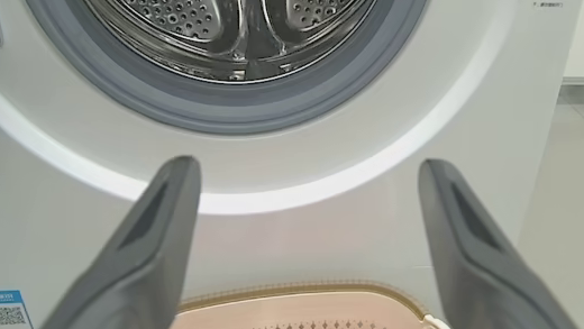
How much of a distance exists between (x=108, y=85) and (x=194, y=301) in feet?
0.814

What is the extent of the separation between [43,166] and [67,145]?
1.05 inches

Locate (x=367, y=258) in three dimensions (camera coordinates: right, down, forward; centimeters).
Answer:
(8.1, 10.1, 59.4)

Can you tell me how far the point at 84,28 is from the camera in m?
0.441

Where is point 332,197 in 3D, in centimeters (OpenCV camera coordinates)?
(4.0, 3.2, 53.8)

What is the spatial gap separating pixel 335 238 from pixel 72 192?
253 millimetres

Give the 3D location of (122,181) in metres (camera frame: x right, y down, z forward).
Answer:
(-0.151, 0.015, 0.508)

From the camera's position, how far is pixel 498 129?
0.506 meters

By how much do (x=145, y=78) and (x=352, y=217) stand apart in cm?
23.9

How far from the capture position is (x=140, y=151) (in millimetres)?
503

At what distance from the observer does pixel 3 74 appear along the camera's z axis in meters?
0.450

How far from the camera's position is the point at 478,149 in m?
0.517

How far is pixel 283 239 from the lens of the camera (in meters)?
0.565

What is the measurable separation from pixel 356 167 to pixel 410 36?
13.3cm

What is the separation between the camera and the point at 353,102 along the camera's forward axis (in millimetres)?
495

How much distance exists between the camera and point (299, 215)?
54.7 centimetres

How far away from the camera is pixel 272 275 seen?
23.34 inches
